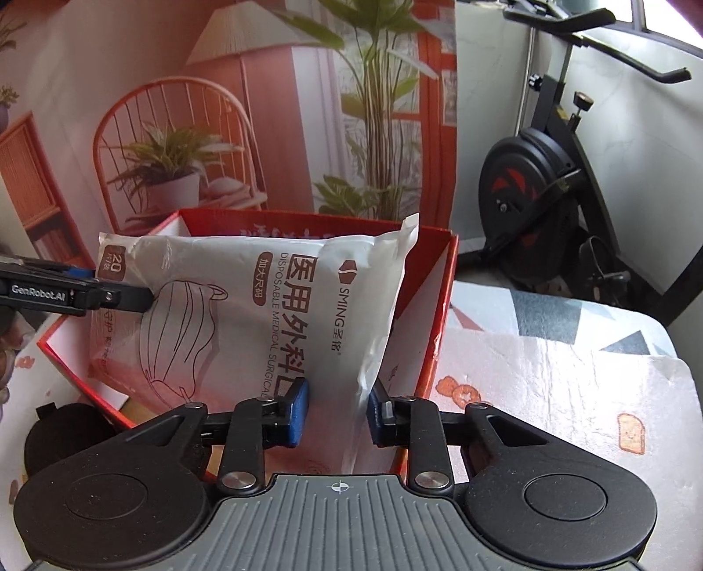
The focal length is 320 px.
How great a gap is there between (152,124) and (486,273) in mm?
1160

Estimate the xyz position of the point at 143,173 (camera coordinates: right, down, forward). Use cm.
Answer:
(-46.4, -32.3, 64.9)

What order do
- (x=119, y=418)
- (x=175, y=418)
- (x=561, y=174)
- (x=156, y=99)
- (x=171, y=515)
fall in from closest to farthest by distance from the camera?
(x=171, y=515) → (x=175, y=418) → (x=119, y=418) → (x=156, y=99) → (x=561, y=174)

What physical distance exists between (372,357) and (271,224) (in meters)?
0.215

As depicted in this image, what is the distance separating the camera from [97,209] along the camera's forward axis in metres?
0.672

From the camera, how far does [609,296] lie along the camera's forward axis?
44.5 centimetres

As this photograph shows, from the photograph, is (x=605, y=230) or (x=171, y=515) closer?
(x=171, y=515)

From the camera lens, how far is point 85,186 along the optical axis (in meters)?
0.619

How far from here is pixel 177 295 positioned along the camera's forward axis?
17.9cm

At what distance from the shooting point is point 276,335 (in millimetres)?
153

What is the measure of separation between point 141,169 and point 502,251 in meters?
1.117

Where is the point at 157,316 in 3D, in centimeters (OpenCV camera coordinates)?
(-11.2, 0.6, 18.5)

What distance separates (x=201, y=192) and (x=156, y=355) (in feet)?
2.152

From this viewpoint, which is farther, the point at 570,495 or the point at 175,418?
the point at 175,418

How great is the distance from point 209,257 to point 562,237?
35.85 inches

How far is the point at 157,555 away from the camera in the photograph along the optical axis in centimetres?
3.4

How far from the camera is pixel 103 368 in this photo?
20.5cm

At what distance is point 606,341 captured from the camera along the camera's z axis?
29.9 cm

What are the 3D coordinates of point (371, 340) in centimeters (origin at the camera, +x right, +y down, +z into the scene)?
(1.5, 1.3, 13.5)

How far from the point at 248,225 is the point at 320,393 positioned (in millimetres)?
228

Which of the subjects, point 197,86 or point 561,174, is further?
point 561,174

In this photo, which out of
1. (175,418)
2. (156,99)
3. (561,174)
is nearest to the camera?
(175,418)

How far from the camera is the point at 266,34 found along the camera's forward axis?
1.640ft
